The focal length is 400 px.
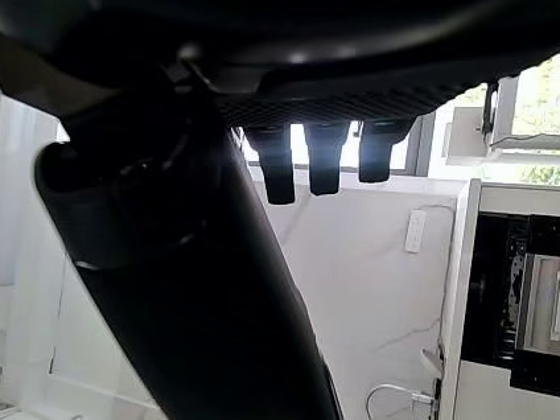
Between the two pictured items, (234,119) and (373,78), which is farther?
(234,119)

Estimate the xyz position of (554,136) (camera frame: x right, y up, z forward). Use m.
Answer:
(0.935, 0.249, 1.383)

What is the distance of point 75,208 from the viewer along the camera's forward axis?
57mm

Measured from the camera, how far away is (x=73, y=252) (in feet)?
0.203

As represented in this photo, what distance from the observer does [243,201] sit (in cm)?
6.9

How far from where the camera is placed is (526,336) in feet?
3.685

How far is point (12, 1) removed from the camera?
0.047 meters

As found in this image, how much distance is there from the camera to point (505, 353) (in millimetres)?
1395

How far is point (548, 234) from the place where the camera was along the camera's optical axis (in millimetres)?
1137

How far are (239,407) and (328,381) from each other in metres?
0.026

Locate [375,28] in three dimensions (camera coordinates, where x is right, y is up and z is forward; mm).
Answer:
(11, 22, 49)

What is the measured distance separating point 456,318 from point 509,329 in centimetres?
17.3

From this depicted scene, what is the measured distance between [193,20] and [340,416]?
0.310 ft

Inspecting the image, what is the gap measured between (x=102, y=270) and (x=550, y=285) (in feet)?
4.354

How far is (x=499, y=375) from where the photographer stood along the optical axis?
1395 millimetres

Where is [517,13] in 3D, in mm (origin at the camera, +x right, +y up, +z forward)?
(28, 23, 47)

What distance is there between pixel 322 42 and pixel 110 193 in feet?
0.117

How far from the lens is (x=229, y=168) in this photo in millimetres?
66

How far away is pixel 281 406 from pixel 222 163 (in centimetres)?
4.7

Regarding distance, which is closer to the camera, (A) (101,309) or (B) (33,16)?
(B) (33,16)
